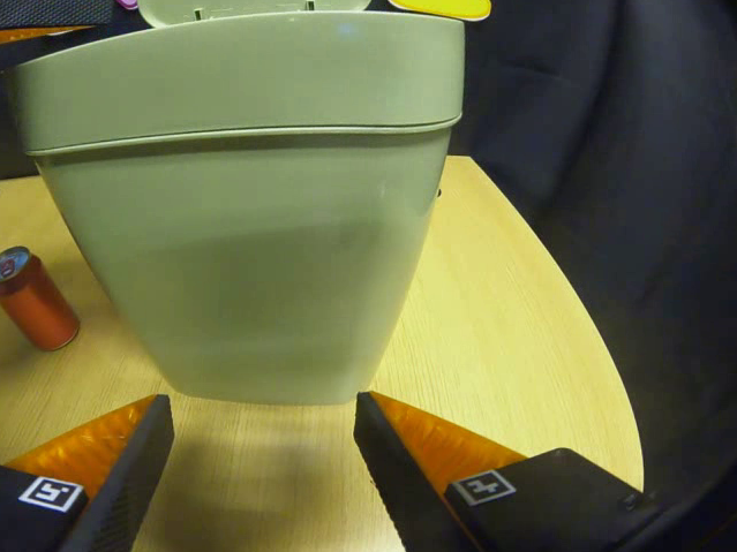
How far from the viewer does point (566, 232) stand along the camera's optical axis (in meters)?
0.67

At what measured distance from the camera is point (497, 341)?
0.34 metres

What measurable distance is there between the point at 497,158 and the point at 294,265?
585 millimetres

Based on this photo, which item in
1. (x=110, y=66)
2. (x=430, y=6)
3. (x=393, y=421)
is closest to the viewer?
(x=110, y=66)

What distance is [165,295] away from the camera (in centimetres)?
16.8

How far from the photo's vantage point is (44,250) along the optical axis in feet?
1.23

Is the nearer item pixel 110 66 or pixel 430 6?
pixel 110 66

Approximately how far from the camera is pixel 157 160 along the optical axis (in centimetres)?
11.1

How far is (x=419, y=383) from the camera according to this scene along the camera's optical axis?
30.4cm

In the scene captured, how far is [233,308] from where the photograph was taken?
17.8cm

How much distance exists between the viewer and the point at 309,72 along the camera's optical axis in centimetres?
9.7

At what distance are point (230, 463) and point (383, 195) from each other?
0.24 meters

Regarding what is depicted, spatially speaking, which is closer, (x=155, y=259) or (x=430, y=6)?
(x=155, y=259)

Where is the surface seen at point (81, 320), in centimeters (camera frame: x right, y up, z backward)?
(-29.8, -6.3, -30.6)

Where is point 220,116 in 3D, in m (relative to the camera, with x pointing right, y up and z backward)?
(-0.045, 0.059, -0.102)

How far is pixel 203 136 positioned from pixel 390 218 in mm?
79

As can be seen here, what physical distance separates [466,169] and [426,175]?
0.50m

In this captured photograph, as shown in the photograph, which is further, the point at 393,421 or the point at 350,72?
the point at 393,421

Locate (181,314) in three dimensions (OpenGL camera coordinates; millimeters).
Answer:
(-98, -25, -180)

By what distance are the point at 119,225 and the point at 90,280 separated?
31.1 cm

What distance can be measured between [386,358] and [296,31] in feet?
0.95

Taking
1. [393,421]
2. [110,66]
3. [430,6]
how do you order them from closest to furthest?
[110,66]
[393,421]
[430,6]

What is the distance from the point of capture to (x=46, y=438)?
0.656 feet
